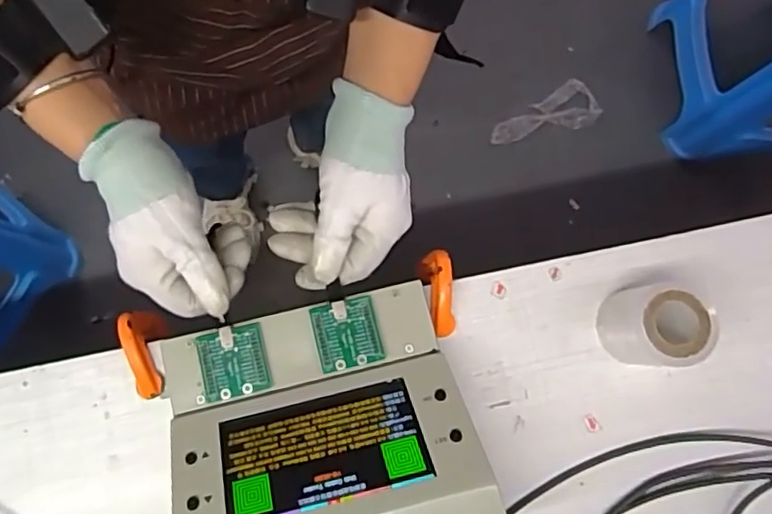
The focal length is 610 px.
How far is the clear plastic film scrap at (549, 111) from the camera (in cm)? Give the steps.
Edges: (491, 144), (587, 85)
Real size: about 22.9 cm
Apparent size = sqrt((587 - 491)^2 + (144 - 85)^2) = 113 px
Depth = focal length * real size / apparent size = 610 * 22.9 / 113 = 123.6 cm
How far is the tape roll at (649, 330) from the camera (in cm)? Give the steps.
Edges: (595, 326), (716, 327)
Real size: about 7.7 cm
Apparent size = sqrt((716 - 595)^2 + (327 - 326)^2) = 121 px
Depth = focal length * real size / apparent size = 610 * 7.7 / 121 = 38.8 cm
